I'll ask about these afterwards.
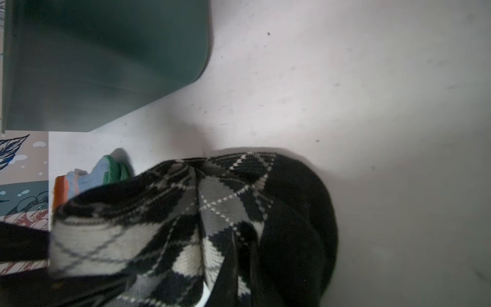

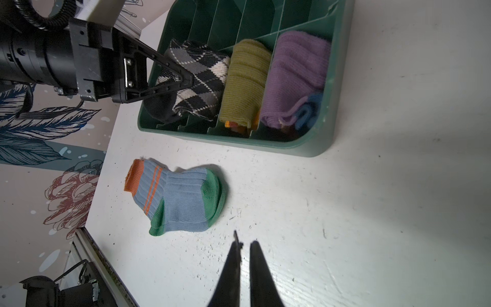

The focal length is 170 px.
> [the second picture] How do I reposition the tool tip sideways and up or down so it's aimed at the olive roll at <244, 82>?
Right by 0.3 cm, up by 6.6 cm.
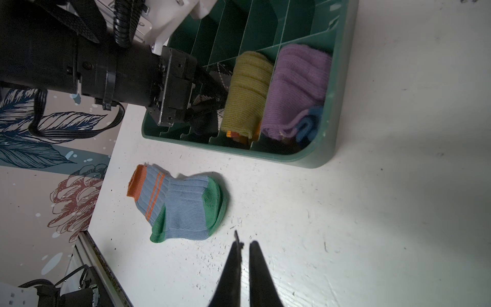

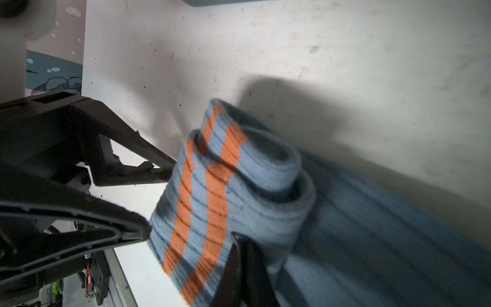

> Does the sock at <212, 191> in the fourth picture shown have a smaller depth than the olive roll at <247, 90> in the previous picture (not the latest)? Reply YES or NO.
YES.
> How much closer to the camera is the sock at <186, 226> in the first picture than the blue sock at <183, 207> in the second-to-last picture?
21.2 cm.
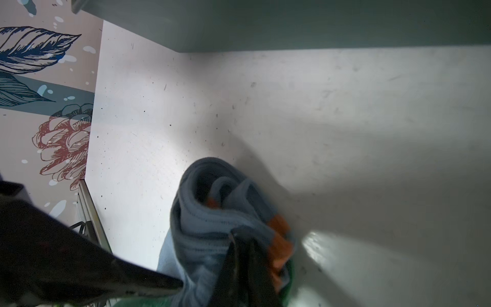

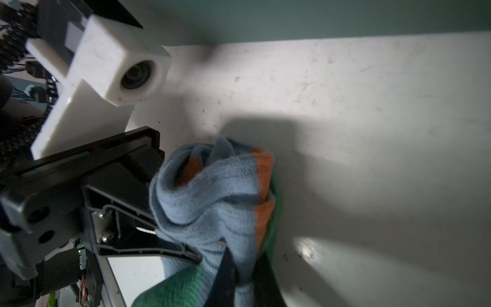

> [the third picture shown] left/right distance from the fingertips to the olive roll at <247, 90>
Right by 0.6 cm.
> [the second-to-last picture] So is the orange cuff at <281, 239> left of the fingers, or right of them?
Right.
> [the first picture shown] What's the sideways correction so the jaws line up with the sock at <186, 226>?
Left by 3.0 cm.
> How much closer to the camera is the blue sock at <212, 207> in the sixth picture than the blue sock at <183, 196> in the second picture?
22.1 cm.
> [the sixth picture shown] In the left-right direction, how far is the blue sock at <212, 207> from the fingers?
Left by 1.4 cm.
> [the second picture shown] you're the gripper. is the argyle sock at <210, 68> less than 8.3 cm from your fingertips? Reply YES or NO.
NO.
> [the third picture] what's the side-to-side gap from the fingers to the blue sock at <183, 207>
Left by 10.5 cm.
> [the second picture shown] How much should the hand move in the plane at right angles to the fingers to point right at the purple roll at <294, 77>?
Right by 4.6 cm, up by 7.4 cm.
